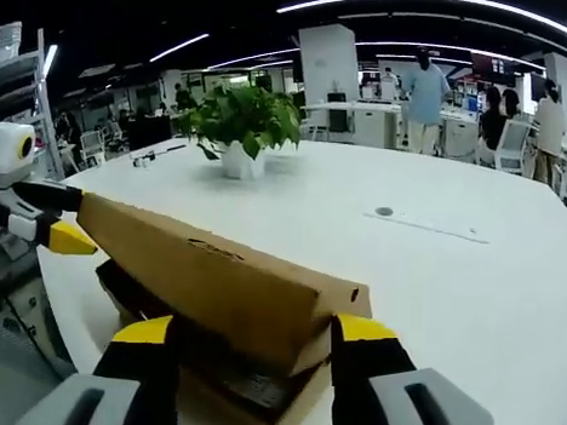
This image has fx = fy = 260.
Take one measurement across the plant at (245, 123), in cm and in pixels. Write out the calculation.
Physical size: about 34.9 cm
Endpoints: (179, 123), (298, 123)
Apparent size = 298 - 179 = 119 px
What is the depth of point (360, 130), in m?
2.936
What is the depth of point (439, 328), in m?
0.228
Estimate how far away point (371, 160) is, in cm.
84.0
